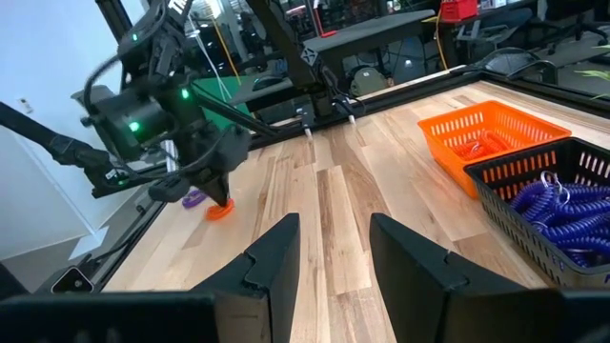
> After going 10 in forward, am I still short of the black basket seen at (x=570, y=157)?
no
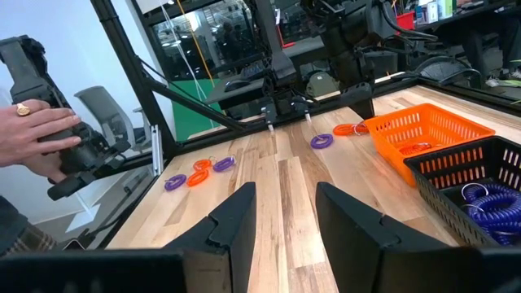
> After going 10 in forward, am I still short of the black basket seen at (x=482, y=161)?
no
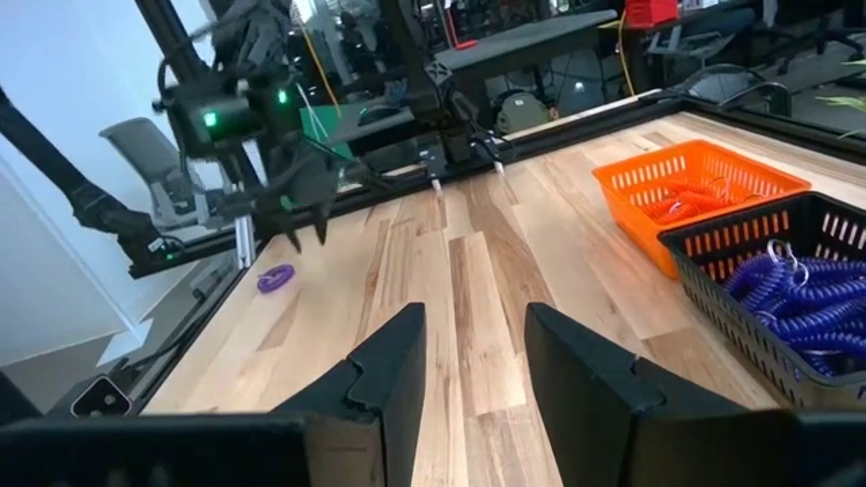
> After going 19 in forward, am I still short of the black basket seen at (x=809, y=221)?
no
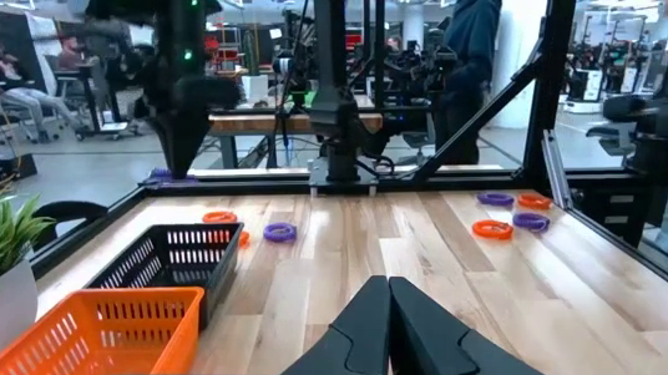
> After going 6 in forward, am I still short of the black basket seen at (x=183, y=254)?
yes
